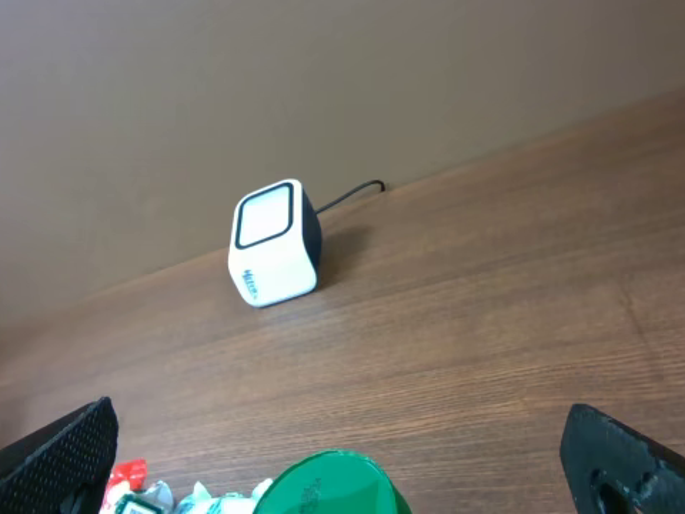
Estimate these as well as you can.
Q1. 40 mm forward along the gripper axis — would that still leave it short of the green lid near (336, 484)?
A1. Yes.

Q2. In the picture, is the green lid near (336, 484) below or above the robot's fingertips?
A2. Below.

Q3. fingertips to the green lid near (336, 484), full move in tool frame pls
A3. Left 2 mm, then down 91 mm, then forward 60 mm.

